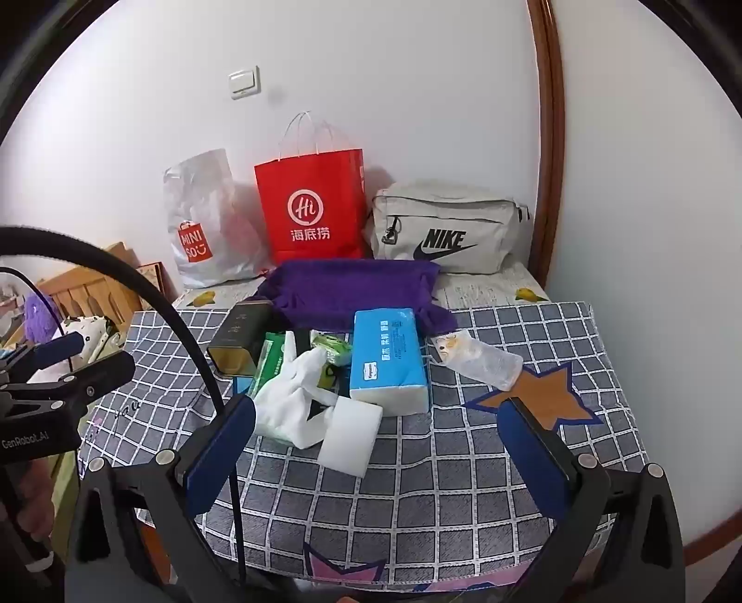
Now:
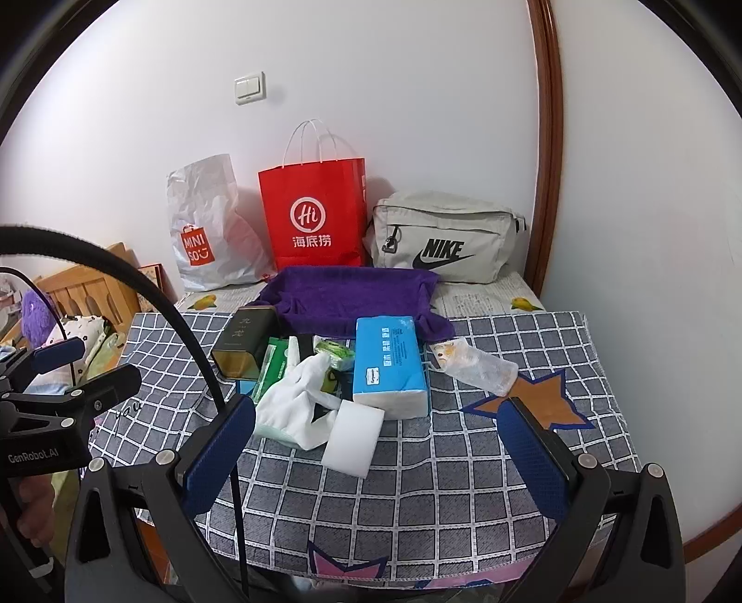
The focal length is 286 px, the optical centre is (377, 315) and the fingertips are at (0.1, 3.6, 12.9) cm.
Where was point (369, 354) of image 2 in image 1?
[367, 348]
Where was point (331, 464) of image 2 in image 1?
[328, 462]
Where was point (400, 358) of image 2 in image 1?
[399, 351]
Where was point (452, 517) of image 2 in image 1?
[453, 518]
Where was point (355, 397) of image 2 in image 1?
[352, 393]
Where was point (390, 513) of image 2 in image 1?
[389, 514]
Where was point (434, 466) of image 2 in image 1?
[435, 465]
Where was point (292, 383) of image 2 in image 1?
[288, 379]
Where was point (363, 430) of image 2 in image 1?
[361, 428]
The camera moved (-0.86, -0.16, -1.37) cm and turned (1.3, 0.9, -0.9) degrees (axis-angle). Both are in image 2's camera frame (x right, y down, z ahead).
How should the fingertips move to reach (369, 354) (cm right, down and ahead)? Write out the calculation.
Match in image 1: (367, 348)
Lens distortion: small
Corrected for the turn = (367, 348) rotated by (-1.3, -0.9, 0.9) degrees = (362, 354)
Shift in x = 362 − 369 = -7 px, too small to triangulate
Depth ≈ 36.9 cm
Right of the camera = (x − centre x) × depth / focal length = (369 − 377) × 36.9 / 286 = -1.0 cm
Down from the camera = (y − centre y) × depth / focal length = (354 − 315) × 36.9 / 286 = 5.0 cm
From the fingertips = (right, down, depth) − fingertips = (-1.0, 5.0, 36.9) − (0.1, 3.6, 12.9) = (-1.1, 1.4, 24.0) cm
Would the fingertips close on that exact spot? no
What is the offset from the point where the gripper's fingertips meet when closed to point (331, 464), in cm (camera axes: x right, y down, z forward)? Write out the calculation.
Match in image 1: (328, 462)
Lens distortion: too large to triangulate
Depth ≈ 26.7 cm
Right of the camera ≈ -4.7 cm
Down from the camera ≈ 15.5 cm
From the fingertips = (right, down, depth) − fingertips = (-4.7, 15.5, 26.7) − (0.1, 3.6, 12.9) = (-4.8, 11.9, 13.8) cm
Would the fingertips close on that exact spot? no
